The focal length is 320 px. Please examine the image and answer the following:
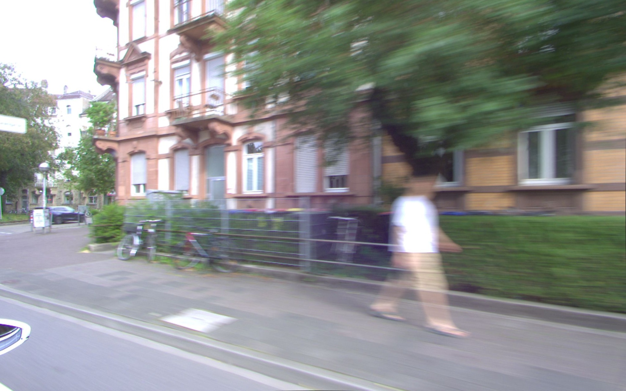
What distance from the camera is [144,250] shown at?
8.47 metres

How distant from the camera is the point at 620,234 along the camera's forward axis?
11.6ft

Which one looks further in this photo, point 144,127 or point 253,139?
point 144,127

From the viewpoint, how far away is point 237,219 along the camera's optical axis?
277 inches

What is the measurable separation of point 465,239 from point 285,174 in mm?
7924

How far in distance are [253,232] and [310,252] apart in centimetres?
177

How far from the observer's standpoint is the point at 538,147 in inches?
338

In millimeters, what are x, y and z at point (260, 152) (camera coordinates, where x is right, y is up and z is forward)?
(-2460, 2165, 14849)

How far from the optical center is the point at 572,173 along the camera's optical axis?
792 cm

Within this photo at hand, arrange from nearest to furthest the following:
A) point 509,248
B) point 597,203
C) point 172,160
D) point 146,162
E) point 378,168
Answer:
point 509,248, point 597,203, point 378,168, point 172,160, point 146,162

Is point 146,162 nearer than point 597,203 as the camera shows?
No

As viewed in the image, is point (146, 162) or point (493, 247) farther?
point (146, 162)

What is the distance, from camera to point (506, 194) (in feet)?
27.6

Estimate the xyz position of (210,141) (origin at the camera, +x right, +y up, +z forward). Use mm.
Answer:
(-4355, 2446, 13544)

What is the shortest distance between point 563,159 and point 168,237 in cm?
1032

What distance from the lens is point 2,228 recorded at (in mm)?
20157

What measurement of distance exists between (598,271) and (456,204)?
17.9 ft

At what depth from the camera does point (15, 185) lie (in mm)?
35030

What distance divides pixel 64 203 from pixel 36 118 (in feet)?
102

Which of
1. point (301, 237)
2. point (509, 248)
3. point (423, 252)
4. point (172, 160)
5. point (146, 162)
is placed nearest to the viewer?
point (423, 252)

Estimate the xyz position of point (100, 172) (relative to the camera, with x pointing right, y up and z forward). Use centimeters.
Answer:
(-1418, 188, 2132)

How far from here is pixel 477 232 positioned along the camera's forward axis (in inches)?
169

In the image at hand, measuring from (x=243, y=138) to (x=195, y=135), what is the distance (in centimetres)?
244
